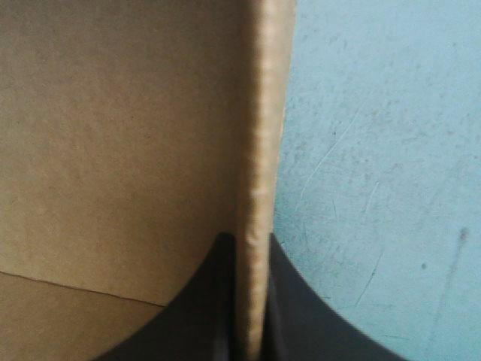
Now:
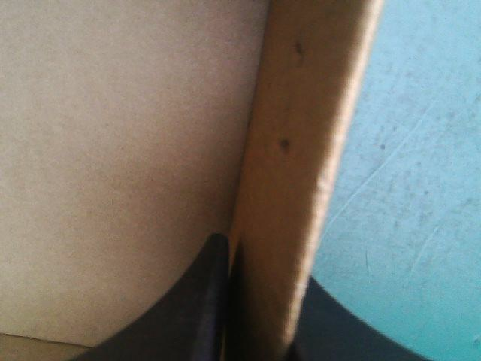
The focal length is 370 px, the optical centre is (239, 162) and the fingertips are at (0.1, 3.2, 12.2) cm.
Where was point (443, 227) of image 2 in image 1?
[381, 182]
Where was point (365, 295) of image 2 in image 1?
[336, 230]
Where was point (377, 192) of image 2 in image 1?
[335, 161]
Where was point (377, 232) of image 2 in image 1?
[338, 186]
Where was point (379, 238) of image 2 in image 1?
[340, 190]
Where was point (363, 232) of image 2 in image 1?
[329, 186]
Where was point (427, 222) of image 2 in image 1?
[370, 180]
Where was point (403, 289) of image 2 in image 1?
[362, 226]
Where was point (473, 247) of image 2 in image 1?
[405, 196]
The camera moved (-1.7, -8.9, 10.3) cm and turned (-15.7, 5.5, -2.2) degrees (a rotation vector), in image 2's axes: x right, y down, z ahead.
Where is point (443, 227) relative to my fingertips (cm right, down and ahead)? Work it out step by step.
Match in image 1: (381, 182)
Lens distortion: small
Without the rotation = (381, 182) rotated by (15.7, -5.5, 2.2) degrees = (345, 85)
Shift in y = 85 - 227 = -142 px
Pixels from centre = 85 - 162 = -77 px
Depth = (focal length * move down - pixels from centre * move ahead) / shift = (370 * (-8.9) - (-77) * 10.3) / (-142) = (-3293 - (-793.1)) / (-142) = -2499.9 / (-142) = 17.6 cm
Right of the camera = (x - centre x) * depth / focal length = (443 - 239) * 17.6 / 370 = 9.7 cm
Down from the camera = (y - centre y) * depth / focal length = (227 - 162) * 17.6 / 370 = 3.1 cm
From the fingertips = (right, down, depth) - fingertips = (9.7, 3.1, 17.6) - (0.1, 3.2, 12.2) = (9.6, -0.1, 5.4) cm
Is that point where the fingertips would close? no
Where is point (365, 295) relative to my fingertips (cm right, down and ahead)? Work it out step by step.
Match in image 1: (336, 230)
Lens distortion: small
Without the rotation = (336, 230) rotated by (15.7, -5.5, 2.2) degrees = (297, 130)
Shift in y = 130 - 295 = -165 px
Pixels from centre = 130 - 162 = -32 px
Depth = (focal length * move down - pixels from centre * move ahead) / shift = (370 * (-8.9) - (-32) * 10.3) / (-165) = (-3293 - (-329.6)) / (-165) = -2963.4 / (-165) = 18.0 cm
Right of the camera = (x - centre x) * depth / focal length = (365 - 239) * 18.0 / 370 = 6.1 cm
Down from the camera = (y - centre y) * depth / focal length = (295 - 162) * 18.0 / 370 = 6.5 cm
From the fingertips = (right, down, depth) - fingertips = (6.1, 6.5, 18.0) - (0.1, 3.2, 12.2) = (6.0, 3.3, 5.8) cm
Is that point where the fingertips would close? no
